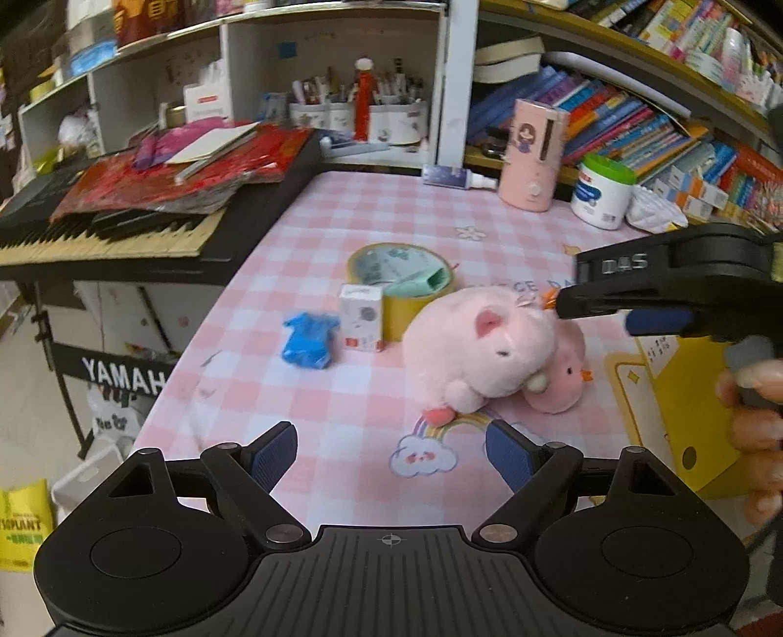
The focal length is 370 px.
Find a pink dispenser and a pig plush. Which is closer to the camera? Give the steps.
Pink dispenser: pixel (537, 135), depth ~ 41.8 cm
Pig plush: pixel (479, 343), depth ~ 18.4 cm
Comparison: 18.4 < 41.8
Closer: pig plush
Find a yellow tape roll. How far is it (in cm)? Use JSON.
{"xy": [376, 264], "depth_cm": 32.8}
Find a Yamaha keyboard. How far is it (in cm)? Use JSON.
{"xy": [140, 246], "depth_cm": 36.9}
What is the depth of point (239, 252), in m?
0.371
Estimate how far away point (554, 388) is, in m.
0.228
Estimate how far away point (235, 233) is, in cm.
38.2
